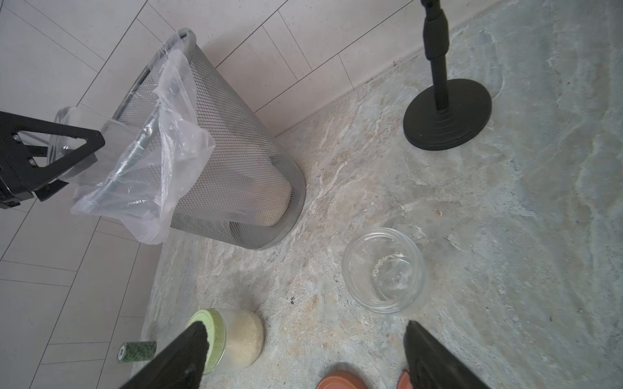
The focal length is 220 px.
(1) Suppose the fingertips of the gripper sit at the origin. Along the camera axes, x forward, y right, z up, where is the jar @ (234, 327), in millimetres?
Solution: (241, -104, -123)
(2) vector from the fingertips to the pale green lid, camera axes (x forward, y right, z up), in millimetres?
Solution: (228, -138, -102)
